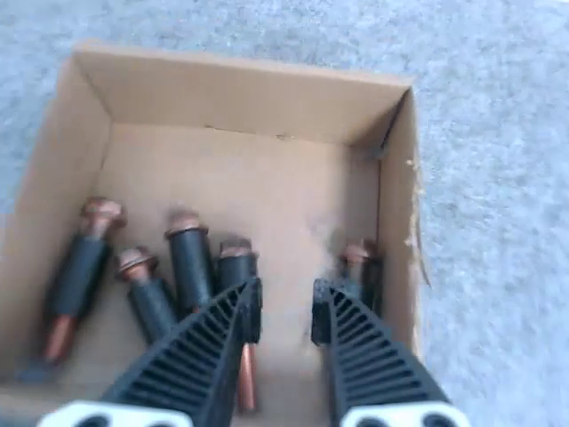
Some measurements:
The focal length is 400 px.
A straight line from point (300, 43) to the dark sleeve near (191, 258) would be 160 mm long.
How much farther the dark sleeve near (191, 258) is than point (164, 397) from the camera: 102 mm.
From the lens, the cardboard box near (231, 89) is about 197 mm away.
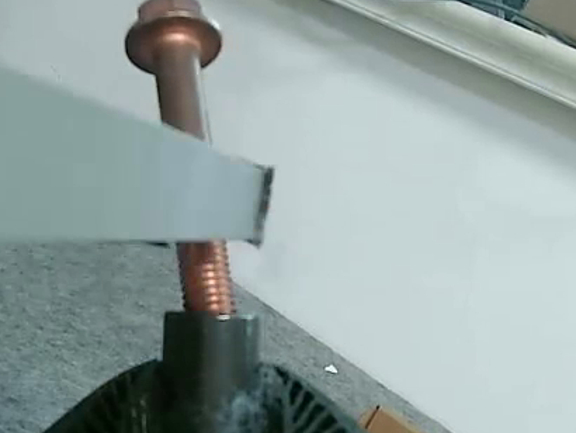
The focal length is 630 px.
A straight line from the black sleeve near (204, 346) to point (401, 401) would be 411 mm long.
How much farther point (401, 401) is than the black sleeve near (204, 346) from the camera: 379 mm.
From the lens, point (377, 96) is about 493 mm away.
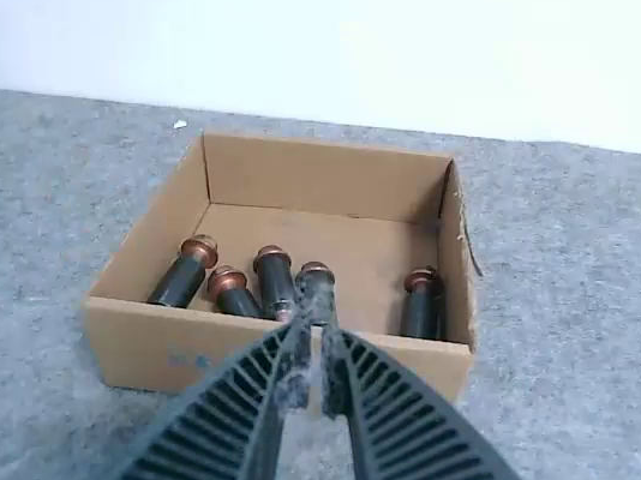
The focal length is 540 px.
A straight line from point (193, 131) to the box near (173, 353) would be 257 mm long.
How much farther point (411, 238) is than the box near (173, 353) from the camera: 107 mm.
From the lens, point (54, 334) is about 271 mm away.
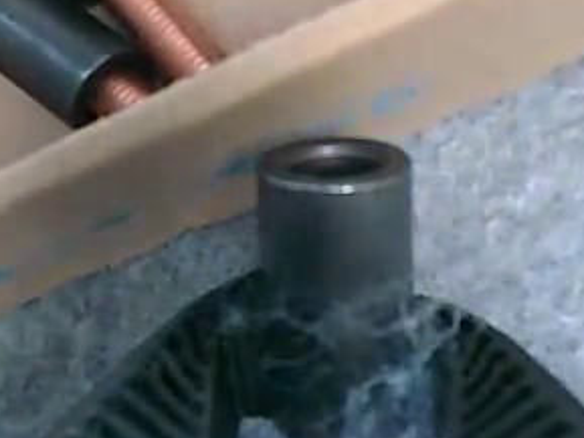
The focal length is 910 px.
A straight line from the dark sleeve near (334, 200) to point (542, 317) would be 51 mm long.
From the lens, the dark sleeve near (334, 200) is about 104 mm away.
